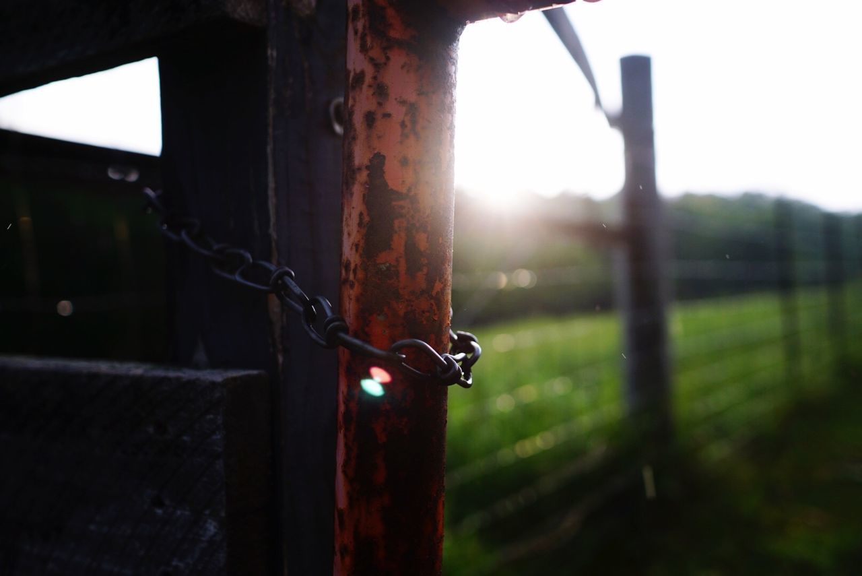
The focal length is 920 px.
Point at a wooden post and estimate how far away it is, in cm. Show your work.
Position in the image: (642, 258)
Endpoints: (634, 56), (650, 431)
Apparent size = √((650 - 634)² + (431 - 56)²) = 375 px
True size ≈ 135.0 cm
Depth = focal length × true size / apparent size = 920 × 135.0 / 375 = 331.2 cm
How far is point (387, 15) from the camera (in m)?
1.119
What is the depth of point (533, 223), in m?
2.637
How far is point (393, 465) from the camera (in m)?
1.136
